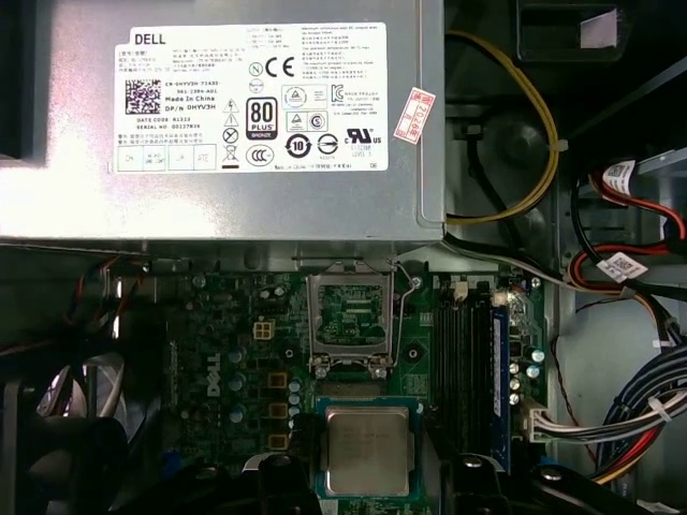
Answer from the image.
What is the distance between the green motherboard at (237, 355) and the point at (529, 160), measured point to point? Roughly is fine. Best guess: 22 centimeters.
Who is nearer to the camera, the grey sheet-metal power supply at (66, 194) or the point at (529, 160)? That would be the grey sheet-metal power supply at (66, 194).
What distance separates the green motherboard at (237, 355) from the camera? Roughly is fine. The green motherboard at (237, 355) sits about 26 centimeters away.
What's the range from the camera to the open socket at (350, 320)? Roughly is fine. I'd estimate 26 centimeters.
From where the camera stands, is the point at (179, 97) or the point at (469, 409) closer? The closer one is the point at (179, 97).
